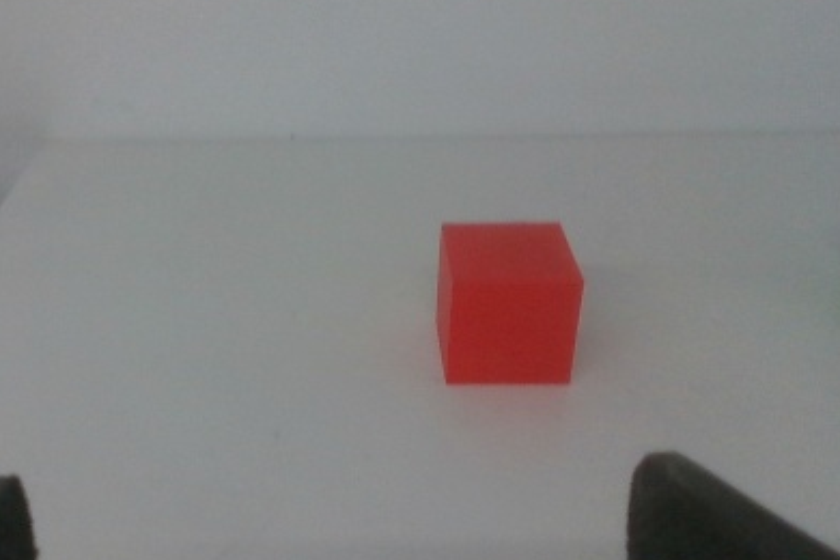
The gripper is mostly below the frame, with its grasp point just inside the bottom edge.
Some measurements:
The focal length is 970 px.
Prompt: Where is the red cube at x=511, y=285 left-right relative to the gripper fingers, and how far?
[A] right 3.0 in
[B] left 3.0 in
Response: [A]

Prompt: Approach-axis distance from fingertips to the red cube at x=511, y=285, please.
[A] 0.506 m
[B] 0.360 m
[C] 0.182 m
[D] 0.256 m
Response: [D]

